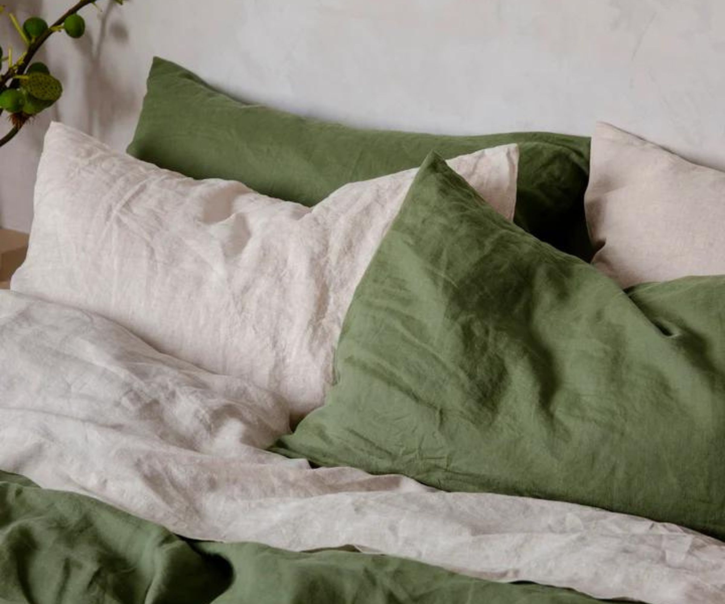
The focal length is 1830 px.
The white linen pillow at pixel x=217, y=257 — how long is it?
0.69 m
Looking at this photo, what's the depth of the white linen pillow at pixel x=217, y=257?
2.62 m
